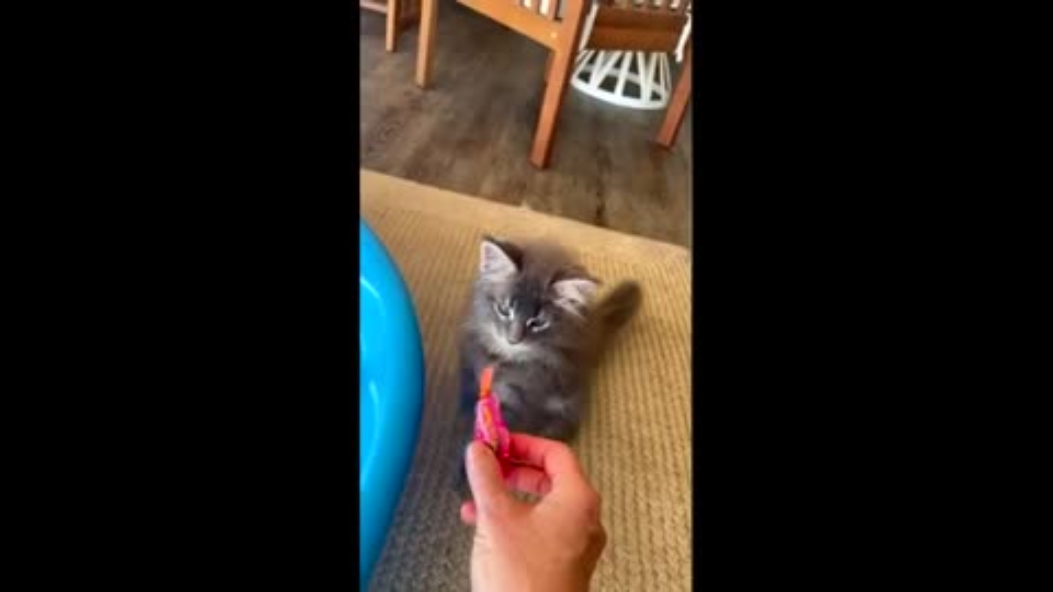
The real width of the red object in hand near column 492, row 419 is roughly 19 mm.
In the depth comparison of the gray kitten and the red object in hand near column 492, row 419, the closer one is the red object in hand.
